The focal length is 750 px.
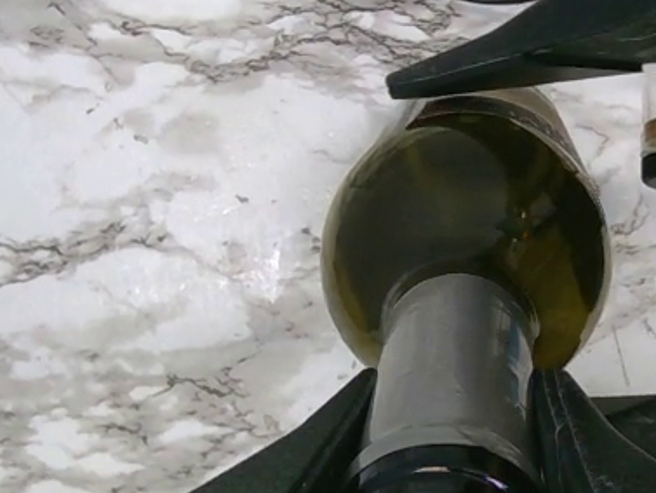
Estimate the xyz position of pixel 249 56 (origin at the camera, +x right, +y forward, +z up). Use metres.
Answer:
(-0.035, 0.384, 0.091)

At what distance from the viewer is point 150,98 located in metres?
0.383

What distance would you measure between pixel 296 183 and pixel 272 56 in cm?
6.3

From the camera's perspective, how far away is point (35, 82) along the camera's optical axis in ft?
1.270

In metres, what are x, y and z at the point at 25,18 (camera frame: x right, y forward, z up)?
(-0.136, 0.391, 0.104)

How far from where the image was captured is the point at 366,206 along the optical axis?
0.170 metres

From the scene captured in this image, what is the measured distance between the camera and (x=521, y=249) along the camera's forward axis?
0.159m

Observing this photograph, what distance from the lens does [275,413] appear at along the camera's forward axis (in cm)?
36.2

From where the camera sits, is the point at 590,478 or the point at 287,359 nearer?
the point at 590,478

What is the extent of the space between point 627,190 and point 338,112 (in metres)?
0.150

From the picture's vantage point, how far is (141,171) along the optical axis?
37.9cm

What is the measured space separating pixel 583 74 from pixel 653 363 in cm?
22.1

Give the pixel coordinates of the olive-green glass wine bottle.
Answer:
(465, 211)

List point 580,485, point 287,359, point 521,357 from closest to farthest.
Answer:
point 580,485 < point 521,357 < point 287,359

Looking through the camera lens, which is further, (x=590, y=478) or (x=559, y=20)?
(x=559, y=20)

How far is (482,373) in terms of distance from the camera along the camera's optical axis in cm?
11.5

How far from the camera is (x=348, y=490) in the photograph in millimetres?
101

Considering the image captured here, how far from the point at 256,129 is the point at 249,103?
13mm
